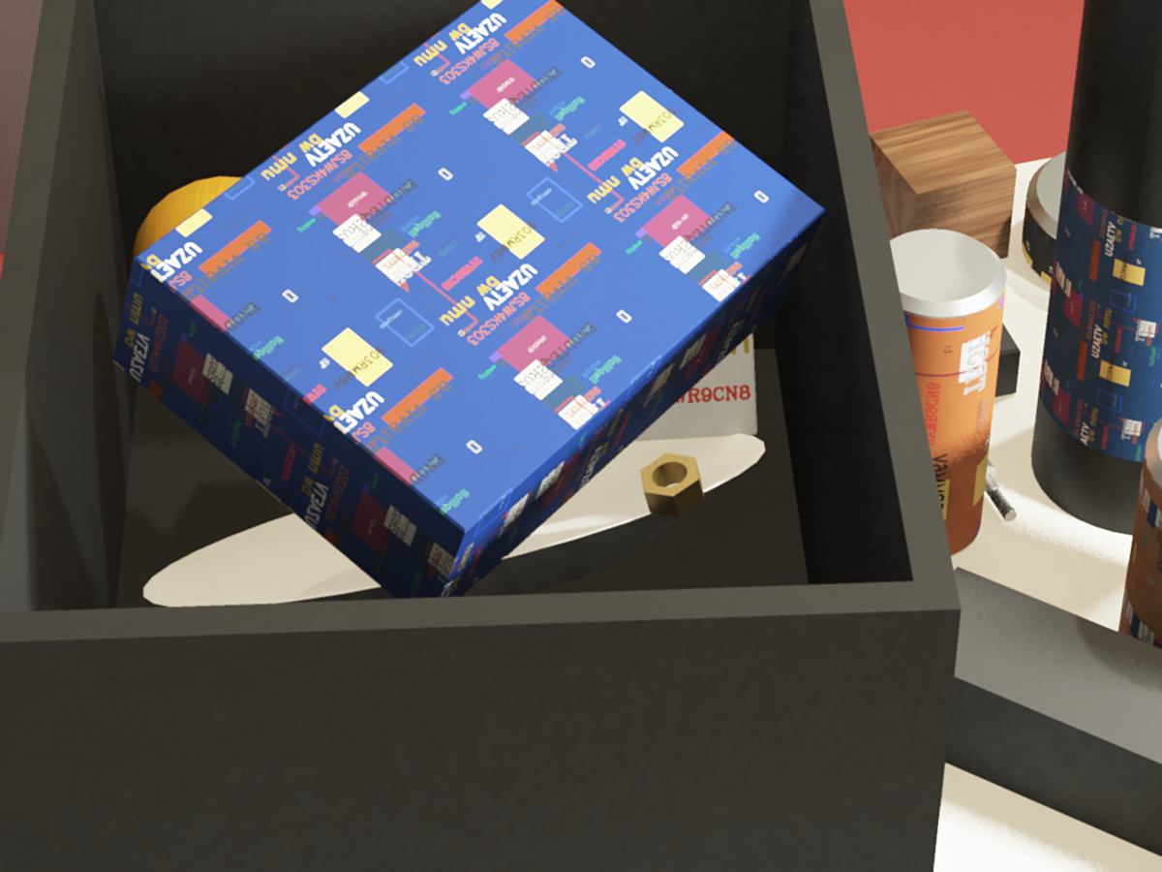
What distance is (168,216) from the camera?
47.03 inches

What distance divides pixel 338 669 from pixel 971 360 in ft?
1.168

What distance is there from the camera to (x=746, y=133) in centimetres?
129.9

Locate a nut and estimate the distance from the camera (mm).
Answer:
[668, 475], 1080 mm

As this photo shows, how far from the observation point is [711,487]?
109.6 centimetres

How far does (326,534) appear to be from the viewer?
3.415 feet

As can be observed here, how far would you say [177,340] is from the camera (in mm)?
1031

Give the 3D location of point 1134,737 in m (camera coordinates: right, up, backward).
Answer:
(0.199, -0.108, -1.139)

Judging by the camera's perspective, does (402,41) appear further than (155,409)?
No

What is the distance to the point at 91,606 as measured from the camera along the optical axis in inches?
46.32

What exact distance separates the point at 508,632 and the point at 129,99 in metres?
0.420

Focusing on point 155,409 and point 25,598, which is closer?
point 25,598

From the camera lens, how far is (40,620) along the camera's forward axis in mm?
938

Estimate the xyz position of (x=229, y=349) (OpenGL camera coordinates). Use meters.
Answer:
(-0.112, 0.028, -1.015)

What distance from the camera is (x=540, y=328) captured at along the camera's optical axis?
41.05 inches

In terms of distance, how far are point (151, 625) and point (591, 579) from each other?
354 mm

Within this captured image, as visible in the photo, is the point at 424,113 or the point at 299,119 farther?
the point at 299,119

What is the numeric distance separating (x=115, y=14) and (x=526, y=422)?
32.5 cm
